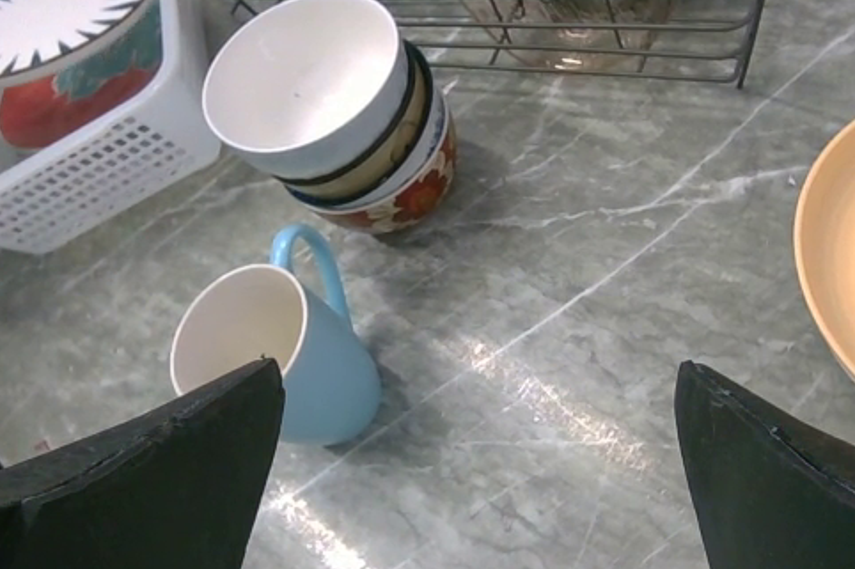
If the gripper swept sideways toward the light blue mug, which of its sides, right or left, would the gripper reach last, as seen from the camera?
left

During a right-to-left gripper sweep in the camera's view, is the light blue mug reached after or before the gripper's present spot?
after

